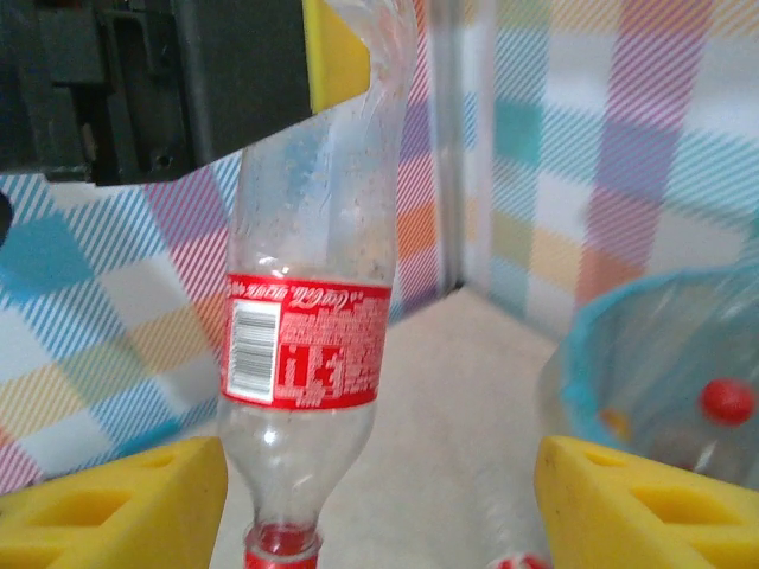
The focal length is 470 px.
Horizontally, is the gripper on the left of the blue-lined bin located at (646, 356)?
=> Yep
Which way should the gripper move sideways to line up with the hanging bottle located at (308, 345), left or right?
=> Left
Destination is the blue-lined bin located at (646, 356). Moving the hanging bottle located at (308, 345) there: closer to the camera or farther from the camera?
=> Farther
